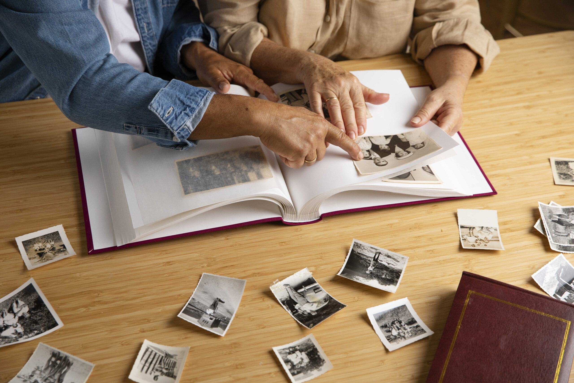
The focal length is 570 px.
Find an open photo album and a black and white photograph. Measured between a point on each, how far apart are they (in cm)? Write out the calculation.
Open photo album: at (262, 179), depth ≈ 73.5 cm
Black and white photograph: at (222, 169), depth ≈ 74.1 cm
Offset in the image plane ≈ 5.4 cm
Depth offset = 74.1 − 73.5 = 0.6 cm
Straight-line distance = √(offset in the image plane² + depth offset²) = √(5.4² + 0.6²) = 5.4 cm
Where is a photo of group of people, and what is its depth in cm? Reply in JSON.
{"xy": [393, 150], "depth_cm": 78.0}
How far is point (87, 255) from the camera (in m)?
0.71
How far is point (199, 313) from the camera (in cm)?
65.3
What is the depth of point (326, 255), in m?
0.71
